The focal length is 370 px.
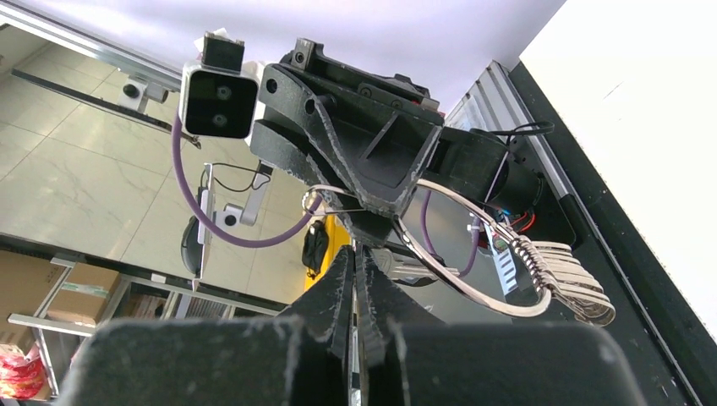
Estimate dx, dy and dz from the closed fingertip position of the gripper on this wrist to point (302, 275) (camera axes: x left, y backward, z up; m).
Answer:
(0.427, -2.596, -0.502)

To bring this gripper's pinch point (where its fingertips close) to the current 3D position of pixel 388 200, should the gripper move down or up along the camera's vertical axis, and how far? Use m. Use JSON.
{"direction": "up", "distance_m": 0.020}

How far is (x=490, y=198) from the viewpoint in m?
0.441

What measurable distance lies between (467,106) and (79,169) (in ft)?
9.121

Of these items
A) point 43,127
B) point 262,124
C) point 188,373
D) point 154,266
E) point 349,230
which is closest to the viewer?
point 188,373

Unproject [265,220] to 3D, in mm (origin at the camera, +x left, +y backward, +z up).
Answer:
(742, -2875, -112)

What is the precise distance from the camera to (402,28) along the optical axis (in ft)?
2.019

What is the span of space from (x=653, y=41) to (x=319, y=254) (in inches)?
89.86

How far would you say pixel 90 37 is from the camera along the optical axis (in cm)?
63.2

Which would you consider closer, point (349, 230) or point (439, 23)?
point (349, 230)

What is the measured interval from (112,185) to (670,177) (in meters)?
2.938

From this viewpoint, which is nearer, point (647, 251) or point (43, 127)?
point (647, 251)

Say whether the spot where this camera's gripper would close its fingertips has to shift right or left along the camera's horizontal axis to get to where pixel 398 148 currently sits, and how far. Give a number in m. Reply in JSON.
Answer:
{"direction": "right", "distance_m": 0.021}

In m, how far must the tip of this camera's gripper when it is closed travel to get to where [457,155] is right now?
0.279

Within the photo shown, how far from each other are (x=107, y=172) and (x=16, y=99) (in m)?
0.894

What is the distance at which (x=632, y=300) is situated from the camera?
31.7 centimetres

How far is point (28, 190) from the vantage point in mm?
2295

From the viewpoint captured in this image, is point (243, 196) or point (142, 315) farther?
point (142, 315)

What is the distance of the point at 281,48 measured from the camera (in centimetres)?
64.9

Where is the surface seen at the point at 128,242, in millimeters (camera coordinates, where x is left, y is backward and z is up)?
(1486, -2327, -233)

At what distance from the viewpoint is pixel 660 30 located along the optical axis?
0.375m

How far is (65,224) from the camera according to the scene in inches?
89.02

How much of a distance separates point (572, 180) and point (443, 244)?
235 millimetres

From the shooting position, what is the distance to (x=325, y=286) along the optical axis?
0.318 ft

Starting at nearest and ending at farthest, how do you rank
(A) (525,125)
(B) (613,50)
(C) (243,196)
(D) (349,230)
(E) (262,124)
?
1. (D) (349,230)
2. (E) (262,124)
3. (B) (613,50)
4. (A) (525,125)
5. (C) (243,196)

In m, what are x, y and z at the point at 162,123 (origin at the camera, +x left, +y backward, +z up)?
(0.362, -0.667, 0.151)

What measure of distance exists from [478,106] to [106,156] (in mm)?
2812
